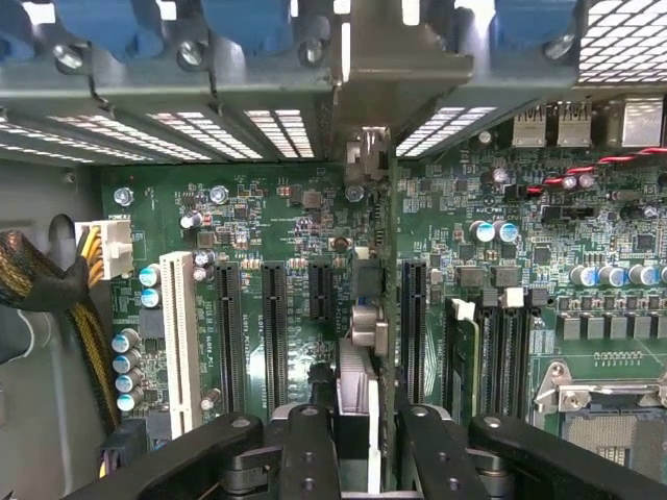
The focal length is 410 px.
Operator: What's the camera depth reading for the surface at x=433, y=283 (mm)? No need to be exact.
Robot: Its depth is about 182 millimeters.
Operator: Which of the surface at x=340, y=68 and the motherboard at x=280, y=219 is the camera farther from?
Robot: It would be the motherboard at x=280, y=219.
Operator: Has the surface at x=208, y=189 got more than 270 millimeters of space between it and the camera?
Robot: no
